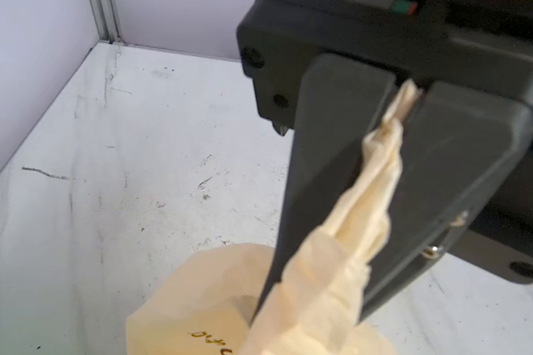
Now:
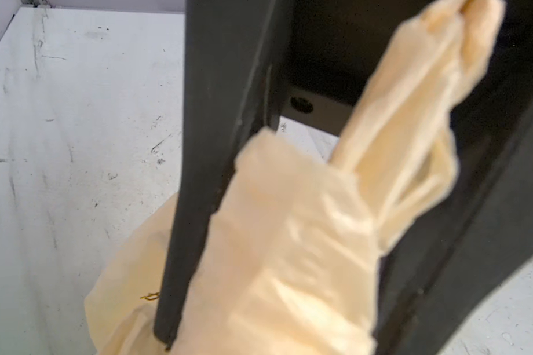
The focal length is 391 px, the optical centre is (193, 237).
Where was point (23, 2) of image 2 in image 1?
[101, 37]
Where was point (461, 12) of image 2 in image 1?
moved
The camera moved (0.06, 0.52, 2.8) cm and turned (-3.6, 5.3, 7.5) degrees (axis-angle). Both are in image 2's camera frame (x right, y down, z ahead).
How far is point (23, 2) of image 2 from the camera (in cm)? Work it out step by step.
In image 1: (101, 37)
Lens distortion: small, but non-square pixels can throw off triangulation
Depth ≈ 62.8 cm
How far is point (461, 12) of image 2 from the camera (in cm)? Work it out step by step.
In image 1: it moved, so can't triangulate
Depth ≈ 5.6 cm
